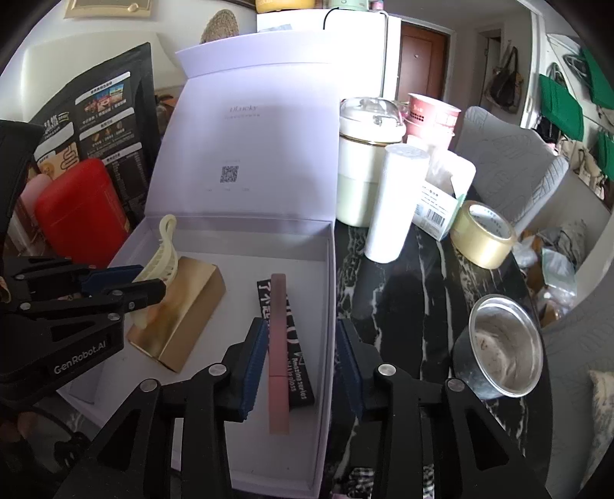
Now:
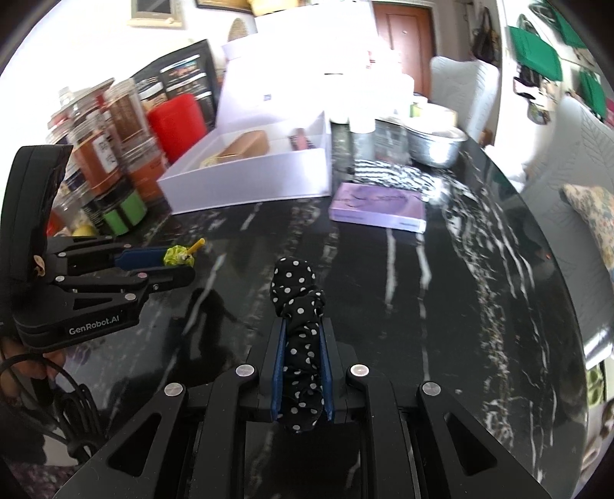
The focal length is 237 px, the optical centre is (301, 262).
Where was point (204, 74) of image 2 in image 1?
[133, 110]
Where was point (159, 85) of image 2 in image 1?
[70, 127]
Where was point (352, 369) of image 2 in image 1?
on the gripper
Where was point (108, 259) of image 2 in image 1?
moved
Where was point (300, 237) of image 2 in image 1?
out of view
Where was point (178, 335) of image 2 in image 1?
out of view
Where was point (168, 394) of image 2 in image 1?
on the gripper
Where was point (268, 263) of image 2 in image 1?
out of view
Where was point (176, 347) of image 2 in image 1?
out of view
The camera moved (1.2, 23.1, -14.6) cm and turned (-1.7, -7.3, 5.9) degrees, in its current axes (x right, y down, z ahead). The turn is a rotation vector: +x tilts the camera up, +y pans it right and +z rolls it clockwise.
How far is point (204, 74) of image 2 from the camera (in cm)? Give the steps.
Match in image 1: (133, 110)
Lens distortion: too large to triangulate
Estimated depth: about 35.3 cm
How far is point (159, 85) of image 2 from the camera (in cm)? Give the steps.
Match in image 1: (70, 127)
Lens distortion: too large to triangulate
Estimated depth: about 32.8 cm
